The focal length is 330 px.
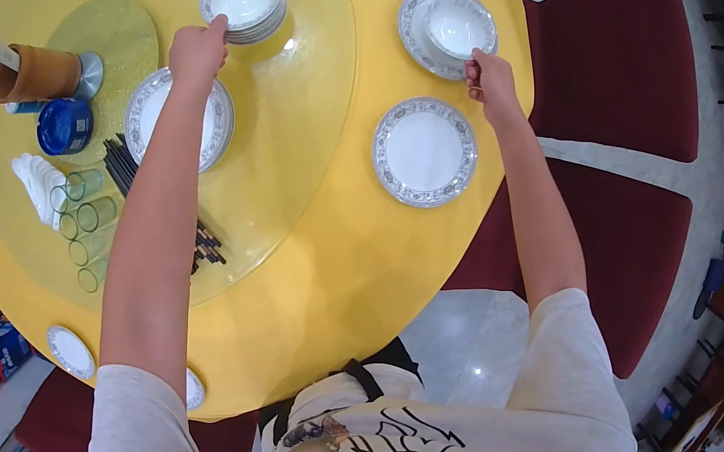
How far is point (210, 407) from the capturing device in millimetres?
635

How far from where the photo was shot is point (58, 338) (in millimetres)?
545

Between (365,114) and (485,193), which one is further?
(485,193)

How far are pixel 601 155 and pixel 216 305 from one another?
174.8 cm

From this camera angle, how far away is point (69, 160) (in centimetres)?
44.0

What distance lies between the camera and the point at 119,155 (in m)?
0.440

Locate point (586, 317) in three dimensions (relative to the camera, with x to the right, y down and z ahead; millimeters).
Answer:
(242, 91, 282)

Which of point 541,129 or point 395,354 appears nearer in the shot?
point 395,354

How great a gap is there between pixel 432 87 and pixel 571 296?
0.376 m

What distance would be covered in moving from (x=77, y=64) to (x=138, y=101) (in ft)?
0.625

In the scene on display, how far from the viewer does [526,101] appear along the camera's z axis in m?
0.521

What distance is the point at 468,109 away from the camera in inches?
20.56

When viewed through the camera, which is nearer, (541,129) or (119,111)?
(119,111)

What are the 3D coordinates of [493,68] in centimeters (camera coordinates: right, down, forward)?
(19.1, -22.0, 40.3)

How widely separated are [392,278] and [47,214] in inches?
27.53

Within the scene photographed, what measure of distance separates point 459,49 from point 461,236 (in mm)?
319

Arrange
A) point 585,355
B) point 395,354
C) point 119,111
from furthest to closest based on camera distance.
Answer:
1. point 395,354
2. point 119,111
3. point 585,355

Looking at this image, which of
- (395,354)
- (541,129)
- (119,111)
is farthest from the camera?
(541,129)

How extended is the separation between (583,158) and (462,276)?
109.4 cm

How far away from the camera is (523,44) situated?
497 mm

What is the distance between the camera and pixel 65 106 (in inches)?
14.16

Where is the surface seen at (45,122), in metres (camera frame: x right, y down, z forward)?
(-0.558, -0.202, 0.367)

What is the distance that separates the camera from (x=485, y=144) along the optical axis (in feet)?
1.775
